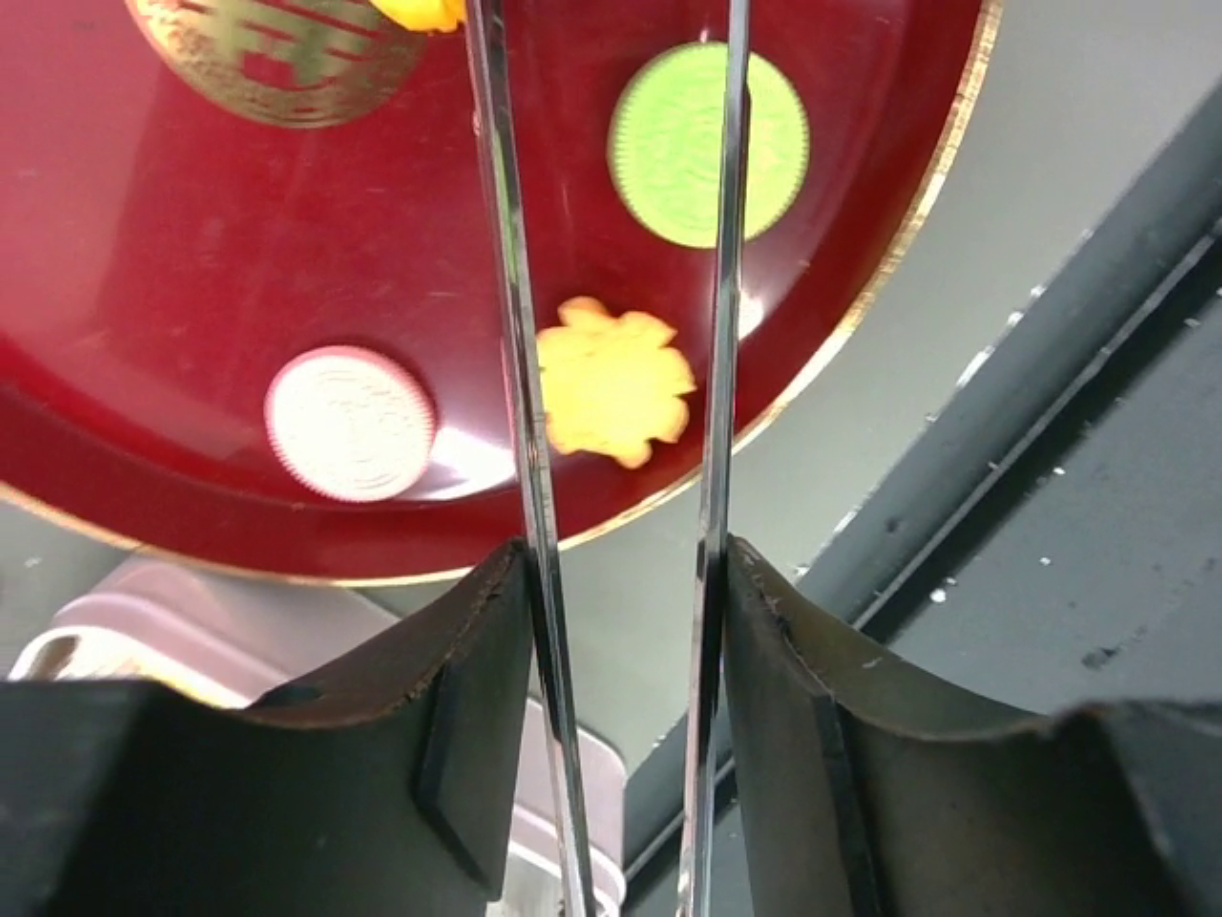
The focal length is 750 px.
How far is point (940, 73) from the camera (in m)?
0.156
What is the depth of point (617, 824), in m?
0.244
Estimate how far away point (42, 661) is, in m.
0.190
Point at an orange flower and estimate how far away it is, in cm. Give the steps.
Position in the image: (611, 383)
Edges: (596, 454), (628, 312)
Size in pixels = √((628 - 596)² + (454 - 312)²) = 146 px
Real size ≈ 3.8 cm
Depth = focal length · real size / size in pixels = 750 · 3.8 / 146 = 19.5 cm
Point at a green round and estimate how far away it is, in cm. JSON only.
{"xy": [709, 146], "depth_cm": 17.0}
